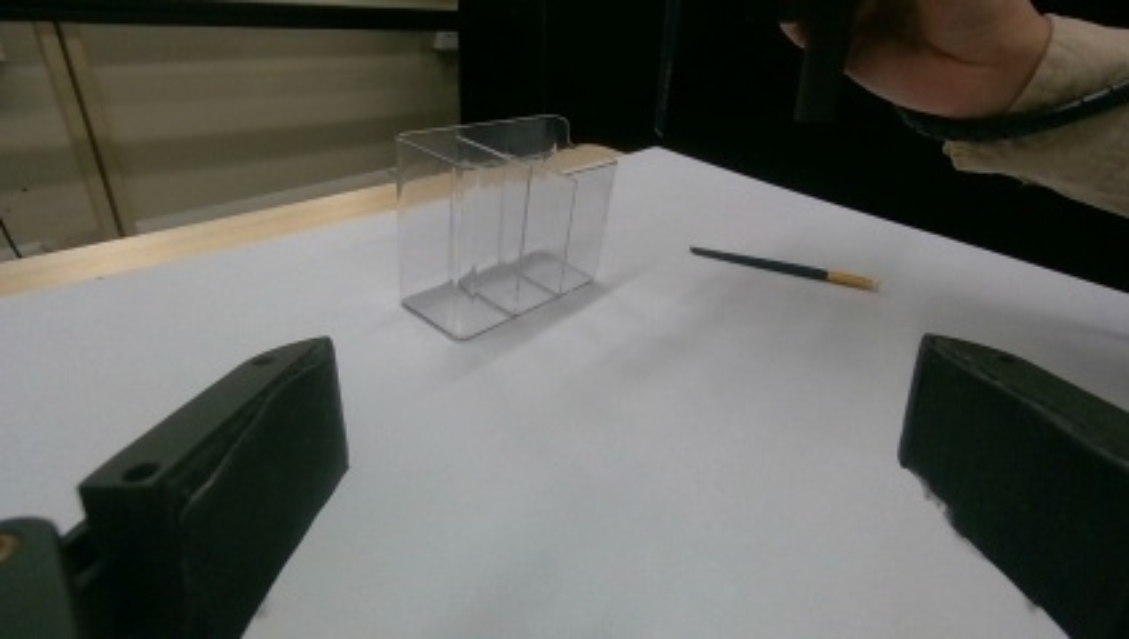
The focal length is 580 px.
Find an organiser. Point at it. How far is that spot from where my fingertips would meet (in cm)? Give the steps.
Where the fingertips would meet: pixel (614, 357), depth ≈ 11.4 cm
Organiser: pixel (504, 193), depth ≈ 29.7 cm
Ahead = object depth − fingertip depth = 29.7 − 11.4 = 18.3 cm
Right of the fingertips ≈ -4.1 cm
Down from the fingertips ≈ -7.2 cm
Distance = √(ahead² + right² + down²) = √(18.3² + (-4.1)² + (-7.2)²) = 20.1 cm
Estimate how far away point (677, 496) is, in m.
0.246
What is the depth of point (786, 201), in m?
0.617
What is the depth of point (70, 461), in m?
0.223
